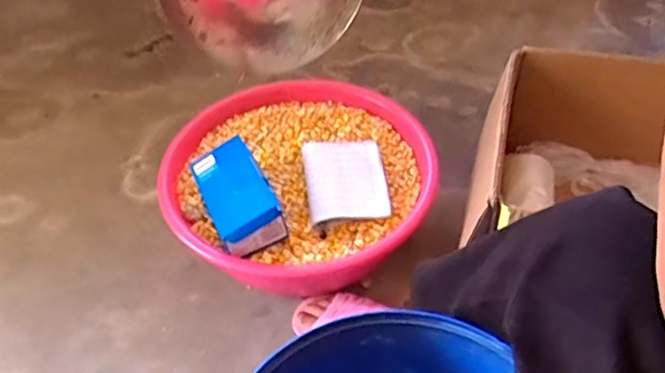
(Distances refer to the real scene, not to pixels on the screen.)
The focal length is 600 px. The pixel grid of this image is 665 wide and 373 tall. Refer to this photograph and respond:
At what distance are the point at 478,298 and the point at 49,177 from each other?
769 millimetres

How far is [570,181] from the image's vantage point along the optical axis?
2.979 ft

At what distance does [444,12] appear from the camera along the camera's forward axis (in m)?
1.395

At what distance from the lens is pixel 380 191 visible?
2.610 ft

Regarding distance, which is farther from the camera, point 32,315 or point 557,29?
point 557,29

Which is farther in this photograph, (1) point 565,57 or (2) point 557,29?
(2) point 557,29

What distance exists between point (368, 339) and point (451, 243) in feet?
1.378

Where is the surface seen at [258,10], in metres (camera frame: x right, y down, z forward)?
(-0.019, -0.046, 0.158)

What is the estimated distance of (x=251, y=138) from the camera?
34.17 inches

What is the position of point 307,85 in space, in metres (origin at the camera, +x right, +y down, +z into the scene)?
(-0.039, -0.156, 0.926)

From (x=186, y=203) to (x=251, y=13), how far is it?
650 mm

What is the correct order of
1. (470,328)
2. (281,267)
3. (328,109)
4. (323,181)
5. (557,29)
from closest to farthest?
(470,328) < (281,267) < (323,181) < (328,109) < (557,29)

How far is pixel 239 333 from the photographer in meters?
0.778

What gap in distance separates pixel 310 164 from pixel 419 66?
1.501ft

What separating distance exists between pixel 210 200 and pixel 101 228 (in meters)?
0.251

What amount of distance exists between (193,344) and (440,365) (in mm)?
361

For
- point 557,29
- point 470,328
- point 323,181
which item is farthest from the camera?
point 557,29

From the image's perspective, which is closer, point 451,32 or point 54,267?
point 54,267

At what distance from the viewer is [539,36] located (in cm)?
125.2

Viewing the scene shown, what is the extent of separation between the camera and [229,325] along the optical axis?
30.88 inches

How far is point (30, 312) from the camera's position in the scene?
814 mm

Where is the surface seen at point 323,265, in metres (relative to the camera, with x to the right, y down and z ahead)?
(-0.011, 0.094, 0.713)

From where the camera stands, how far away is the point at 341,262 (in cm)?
71.8
